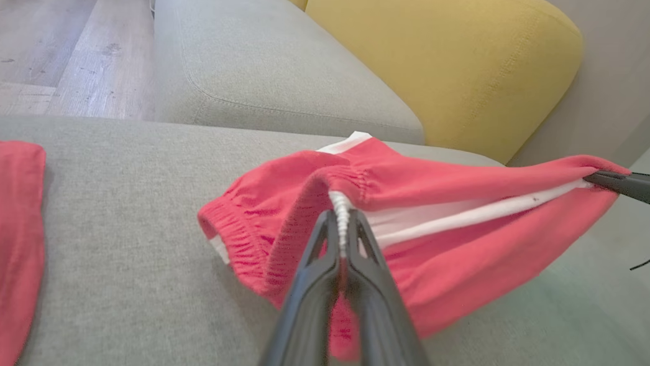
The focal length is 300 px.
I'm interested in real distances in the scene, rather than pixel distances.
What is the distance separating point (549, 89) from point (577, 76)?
0.131 meters

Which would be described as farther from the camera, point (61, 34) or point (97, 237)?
point (61, 34)

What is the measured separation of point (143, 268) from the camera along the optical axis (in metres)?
0.183

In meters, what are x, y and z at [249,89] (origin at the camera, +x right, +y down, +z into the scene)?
(-0.127, -0.157, 0.527)

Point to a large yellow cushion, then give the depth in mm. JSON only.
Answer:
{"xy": [439, 51], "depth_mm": 771}

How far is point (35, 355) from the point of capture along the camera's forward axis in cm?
13.4

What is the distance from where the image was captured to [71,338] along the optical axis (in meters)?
0.144

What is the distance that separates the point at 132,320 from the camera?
15.8 cm

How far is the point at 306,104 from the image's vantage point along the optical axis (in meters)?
0.570

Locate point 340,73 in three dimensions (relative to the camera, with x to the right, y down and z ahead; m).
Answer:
(0.038, -0.254, 0.714)

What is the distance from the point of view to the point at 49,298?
15.4cm

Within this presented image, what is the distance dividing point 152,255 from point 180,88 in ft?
1.347

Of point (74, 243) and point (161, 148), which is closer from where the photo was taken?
point (74, 243)

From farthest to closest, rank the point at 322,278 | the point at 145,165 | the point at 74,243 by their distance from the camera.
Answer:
the point at 145,165 → the point at 74,243 → the point at 322,278

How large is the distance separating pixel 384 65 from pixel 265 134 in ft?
2.265

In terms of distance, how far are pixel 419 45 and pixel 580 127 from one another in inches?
18.68

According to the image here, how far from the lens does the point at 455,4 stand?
750 millimetres

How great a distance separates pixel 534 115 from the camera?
2.509 feet
